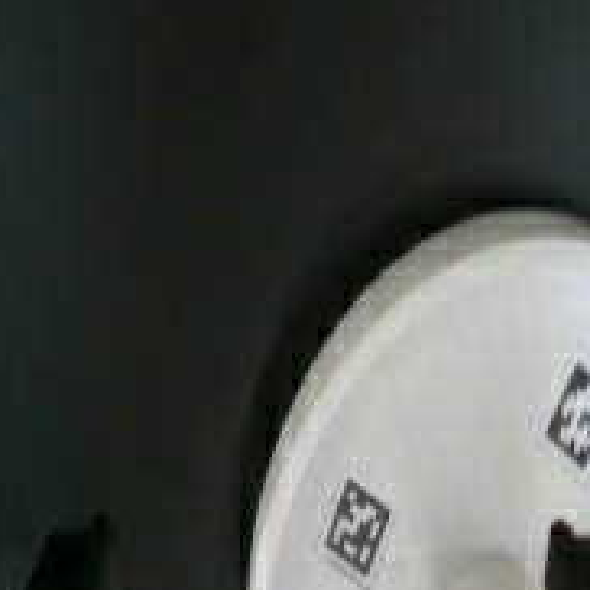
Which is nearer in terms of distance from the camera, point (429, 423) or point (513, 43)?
point (513, 43)

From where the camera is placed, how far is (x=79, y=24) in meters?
0.17

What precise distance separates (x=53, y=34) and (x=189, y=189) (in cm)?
5.1

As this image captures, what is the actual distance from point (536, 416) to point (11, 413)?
7.87 inches

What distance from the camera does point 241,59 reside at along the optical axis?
0.17 m

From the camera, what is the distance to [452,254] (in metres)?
0.17

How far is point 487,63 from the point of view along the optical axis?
172 millimetres

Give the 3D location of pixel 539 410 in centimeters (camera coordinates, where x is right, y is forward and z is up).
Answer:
(9.3, 19.5, -2.5)

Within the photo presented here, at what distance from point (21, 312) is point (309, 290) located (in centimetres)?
10.5

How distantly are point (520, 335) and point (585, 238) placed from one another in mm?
28

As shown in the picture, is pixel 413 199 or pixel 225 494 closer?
pixel 413 199

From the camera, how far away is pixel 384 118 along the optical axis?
0.17 metres

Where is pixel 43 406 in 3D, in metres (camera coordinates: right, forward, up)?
(-0.095, 0.195, -0.024)

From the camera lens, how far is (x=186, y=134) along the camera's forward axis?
175mm

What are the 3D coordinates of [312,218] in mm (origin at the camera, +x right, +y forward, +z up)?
(6, 182, 15)

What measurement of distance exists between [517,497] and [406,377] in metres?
0.06

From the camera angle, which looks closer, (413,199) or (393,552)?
(413,199)

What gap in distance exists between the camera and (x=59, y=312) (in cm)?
18.7

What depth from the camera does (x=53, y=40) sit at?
16.7cm

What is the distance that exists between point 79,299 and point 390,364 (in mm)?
114

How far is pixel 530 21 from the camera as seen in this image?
0.17 m
